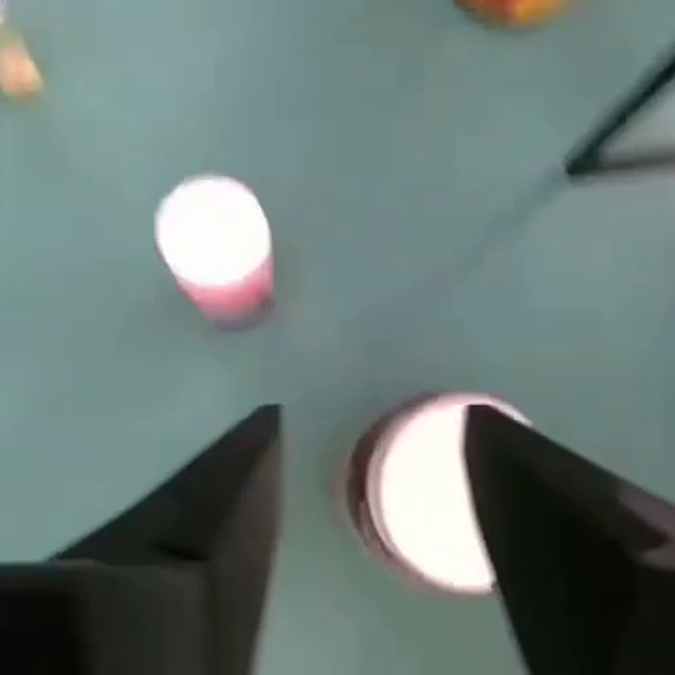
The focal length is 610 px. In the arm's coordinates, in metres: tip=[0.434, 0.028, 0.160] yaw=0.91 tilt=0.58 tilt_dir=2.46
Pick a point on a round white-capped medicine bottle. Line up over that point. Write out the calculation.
Round white-capped medicine bottle: pixel (426, 492)
Going straight down, the gripper lands at: (346, 461)
Error right in the picture ≈ 0.016 m
Error up in the picture ≈ -0.011 m
Picture right, in the arm's axes = (cos(yaw), sin(yaw)) = (cos(0.91), sin(0.91)) = (0.614, 0.790)
Picture up, in the arm's axes = (-sin(yaw), cos(yaw)) = (-0.790, 0.614)
Move = error right × picture right + error up × picture up = 0.016 × (0.614, 0.790) + (-0.011) × (-0.790, 0.614) = (0.019, 0.006) m
New position = tip + move = (0.434, 0.028) + (0.019, 0.006) = (0.453, 0.034) m
Distance to move = √(0.019² + 0.006²) = 0.01992 m
Lined up already (within 0.02 m)? 0.01992 < 0.02, so yes
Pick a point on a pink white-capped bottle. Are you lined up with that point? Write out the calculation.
Pink white-capped bottle: pixel (218, 244)
Going straight down, the gripper lands at: (346, 461)
Error right in the picture ≈ -0.047 m
Error up in the picture ≈ 0.071 m
Picture right, in the arm's axes = (cos(yaw), sin(yaw)) = (cos(0.91), sin(0.91)) = (0.614, 0.790)
Picture up, in the arm's axes = (-sin(yaw), cos(yaw)) = (-0.790, 0.614)
Move = error right × picture right + error up × picture up = -0.047 × (0.614, 0.790) + 0.071 × (-0.790, 0.614) = (-0.085, 0.006) m
New position = tip + move = (0.434, 0.028) + (-0.085, 0.006) = (0.349, 0.034) m
Distance to move = √((-0.085)² + 0.006²) = 0.085 m
Lined up (within 0.02 m)? 0.085 ≥ 0.02, so no
